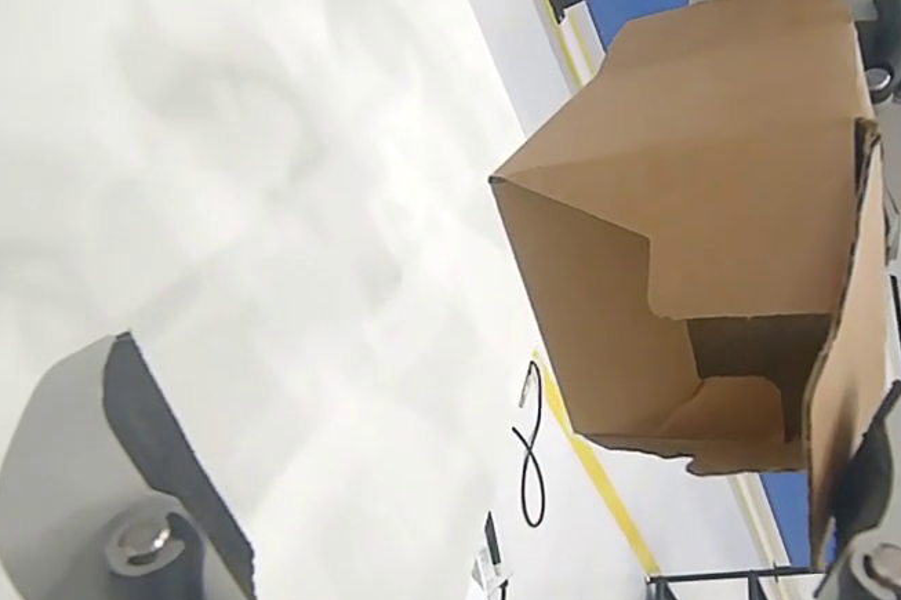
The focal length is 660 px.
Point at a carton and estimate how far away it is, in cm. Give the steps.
Location: (679, 233)
Edges: (532, 309), (883, 221)
Apparent span = sqrt((883 - 532)**2 + (309 - 221)**2) = 362 px
Real span ~ 7.7 cm
Distance from the camera = focal length * real span / apparent span = 660 * 7.7 / 362 = 14.0 cm
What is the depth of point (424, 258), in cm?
44.8
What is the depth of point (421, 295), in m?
0.44
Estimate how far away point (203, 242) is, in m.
0.28
